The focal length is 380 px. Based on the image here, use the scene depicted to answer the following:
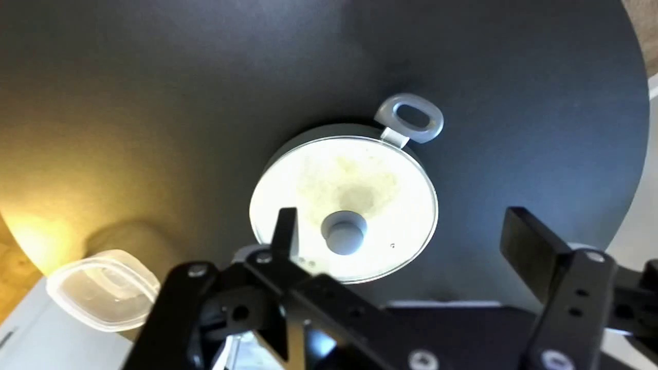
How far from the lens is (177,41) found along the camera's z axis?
47.7cm

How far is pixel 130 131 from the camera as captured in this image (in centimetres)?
54.8

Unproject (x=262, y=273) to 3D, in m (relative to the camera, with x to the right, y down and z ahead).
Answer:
(-0.020, 0.025, 0.108)

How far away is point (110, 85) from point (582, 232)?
774 mm

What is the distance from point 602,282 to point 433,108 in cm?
37.0

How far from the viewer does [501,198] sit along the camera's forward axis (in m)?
0.611

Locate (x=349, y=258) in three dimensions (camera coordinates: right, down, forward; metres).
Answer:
(0.030, 0.123, 0.639)

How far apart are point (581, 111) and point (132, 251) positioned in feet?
2.493

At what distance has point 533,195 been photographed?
606 millimetres

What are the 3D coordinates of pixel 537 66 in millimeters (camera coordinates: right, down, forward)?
(268, -157, 491)

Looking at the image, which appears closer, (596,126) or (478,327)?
(478,327)

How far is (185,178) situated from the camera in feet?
1.947

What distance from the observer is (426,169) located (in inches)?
22.84

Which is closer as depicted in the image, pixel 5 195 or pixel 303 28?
pixel 303 28

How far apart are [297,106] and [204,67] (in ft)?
0.430

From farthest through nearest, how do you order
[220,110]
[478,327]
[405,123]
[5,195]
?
[5,195] > [220,110] > [405,123] > [478,327]

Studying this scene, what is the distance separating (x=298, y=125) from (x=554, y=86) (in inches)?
13.79

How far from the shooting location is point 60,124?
543mm

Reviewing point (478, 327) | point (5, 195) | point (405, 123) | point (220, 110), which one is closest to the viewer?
point (478, 327)

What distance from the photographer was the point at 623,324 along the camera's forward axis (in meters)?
0.114

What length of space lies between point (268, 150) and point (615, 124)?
0.500 meters

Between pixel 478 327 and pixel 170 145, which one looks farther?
pixel 170 145

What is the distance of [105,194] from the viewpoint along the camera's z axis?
2.012ft
